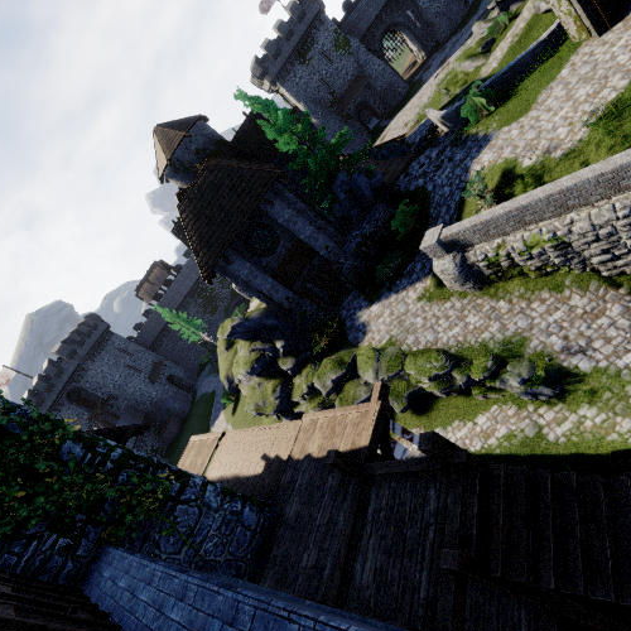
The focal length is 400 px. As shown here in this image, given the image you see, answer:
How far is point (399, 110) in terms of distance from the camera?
171ft

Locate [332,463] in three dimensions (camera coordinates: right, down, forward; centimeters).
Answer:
(42, 348, 933)

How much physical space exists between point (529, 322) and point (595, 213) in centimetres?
433

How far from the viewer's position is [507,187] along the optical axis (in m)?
15.1

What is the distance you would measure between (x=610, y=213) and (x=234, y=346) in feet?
85.9

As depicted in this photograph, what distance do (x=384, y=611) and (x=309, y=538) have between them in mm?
3174

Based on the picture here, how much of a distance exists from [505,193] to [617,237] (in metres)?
4.55

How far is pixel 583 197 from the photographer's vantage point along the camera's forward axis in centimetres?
1182

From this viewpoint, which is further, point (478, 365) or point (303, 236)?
point (303, 236)

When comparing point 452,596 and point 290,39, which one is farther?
point 290,39

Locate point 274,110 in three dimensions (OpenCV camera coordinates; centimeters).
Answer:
(-218, -1139, 2326)

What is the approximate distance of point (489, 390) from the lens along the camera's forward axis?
1514 centimetres

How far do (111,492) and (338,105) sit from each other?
55.8 meters

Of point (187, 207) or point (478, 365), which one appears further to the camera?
point (187, 207)

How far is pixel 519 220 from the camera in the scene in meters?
13.7

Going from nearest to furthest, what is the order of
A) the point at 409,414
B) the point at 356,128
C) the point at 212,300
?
the point at 409,414 → the point at 356,128 → the point at 212,300

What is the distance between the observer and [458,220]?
1796 cm

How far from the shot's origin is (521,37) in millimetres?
25664

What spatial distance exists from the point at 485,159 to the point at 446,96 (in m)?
18.4

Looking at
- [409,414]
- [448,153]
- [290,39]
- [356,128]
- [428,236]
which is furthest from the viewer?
[356,128]

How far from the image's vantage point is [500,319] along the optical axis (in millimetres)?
15456

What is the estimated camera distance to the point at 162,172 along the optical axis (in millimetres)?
33017

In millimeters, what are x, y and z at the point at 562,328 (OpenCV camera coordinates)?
(8666, 460, 13466)
